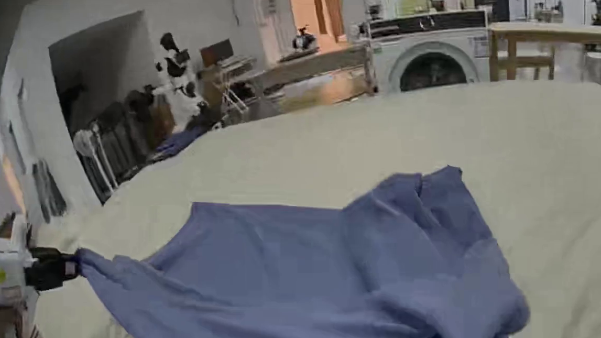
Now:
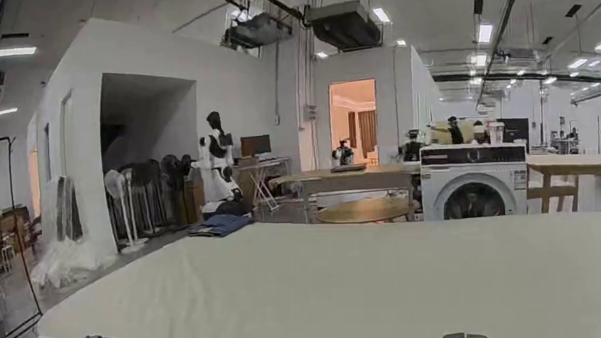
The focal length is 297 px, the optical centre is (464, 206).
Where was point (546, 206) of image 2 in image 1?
[512, 75]
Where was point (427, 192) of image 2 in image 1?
[380, 66]
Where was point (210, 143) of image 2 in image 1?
[168, 65]
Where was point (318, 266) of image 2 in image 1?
[251, 163]
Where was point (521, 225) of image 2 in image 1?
[474, 94]
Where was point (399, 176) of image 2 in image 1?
[350, 54]
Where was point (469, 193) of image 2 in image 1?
[432, 65]
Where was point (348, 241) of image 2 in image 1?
[287, 130]
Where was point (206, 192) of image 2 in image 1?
[174, 114]
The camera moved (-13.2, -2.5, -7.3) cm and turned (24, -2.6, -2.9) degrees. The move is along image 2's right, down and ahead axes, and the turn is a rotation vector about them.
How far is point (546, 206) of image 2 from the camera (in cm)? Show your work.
Match in image 1: (512, 75)
Lens distortion: too large to triangulate
Depth by eye ≈ 172.2 cm
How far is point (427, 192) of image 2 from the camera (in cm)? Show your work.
Match in image 1: (380, 66)
Lens distortion: too large to triangulate
Depth by eye ≈ 163.1 cm
